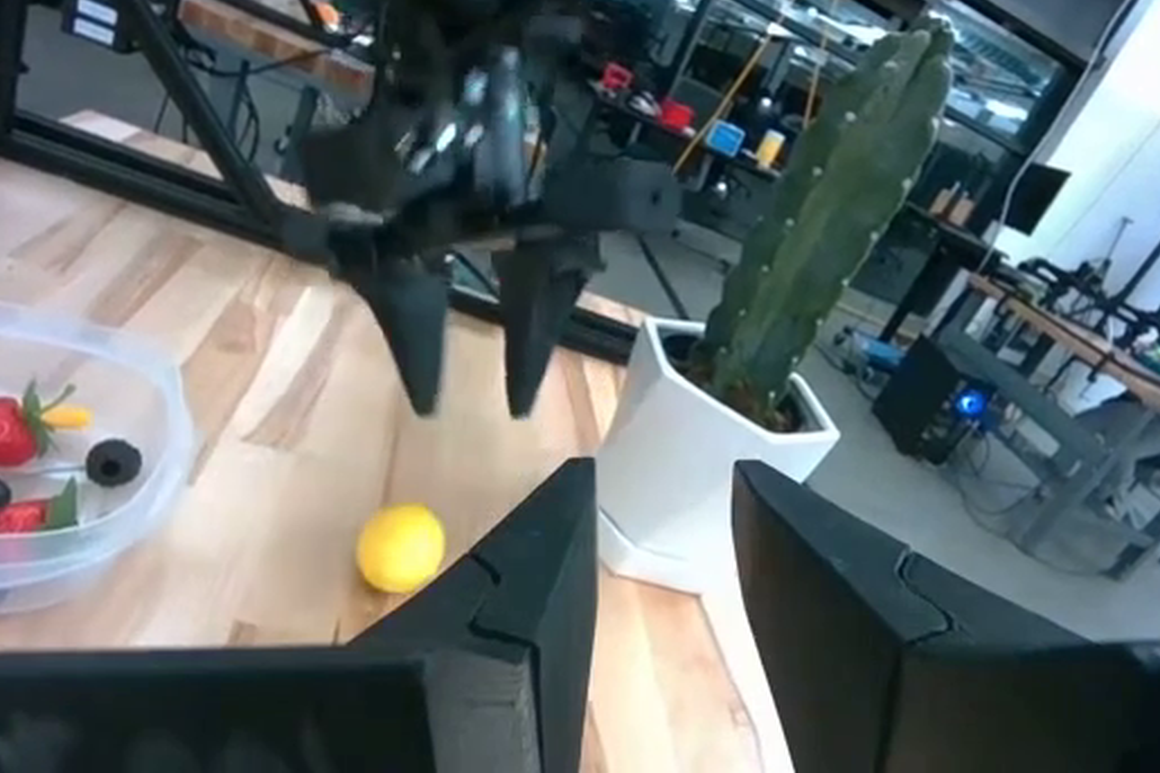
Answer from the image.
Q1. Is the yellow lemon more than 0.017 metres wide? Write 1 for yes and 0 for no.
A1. 1

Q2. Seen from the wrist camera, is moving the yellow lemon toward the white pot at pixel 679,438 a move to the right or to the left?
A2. right

